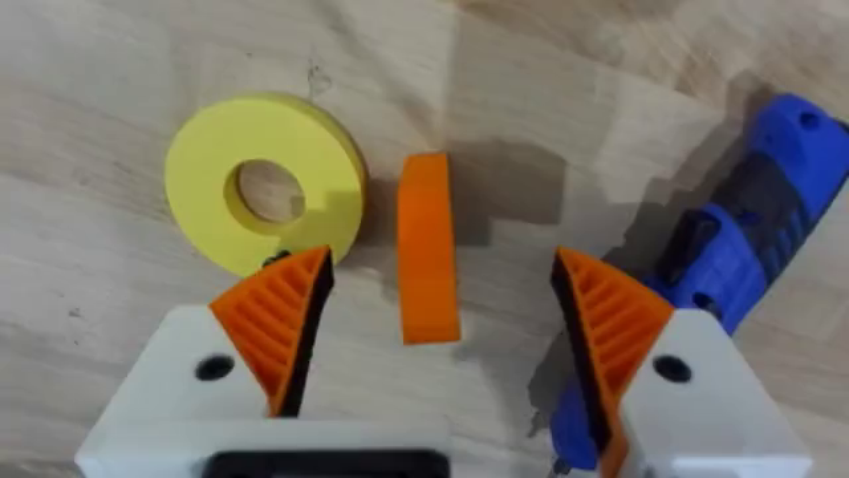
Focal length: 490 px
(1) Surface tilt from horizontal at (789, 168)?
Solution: 22°
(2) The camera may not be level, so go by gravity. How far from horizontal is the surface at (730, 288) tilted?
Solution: 6°
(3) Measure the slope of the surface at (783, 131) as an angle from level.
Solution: 52°
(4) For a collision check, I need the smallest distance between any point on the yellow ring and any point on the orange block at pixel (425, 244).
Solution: 2.0cm
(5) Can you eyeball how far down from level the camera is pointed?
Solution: 63°
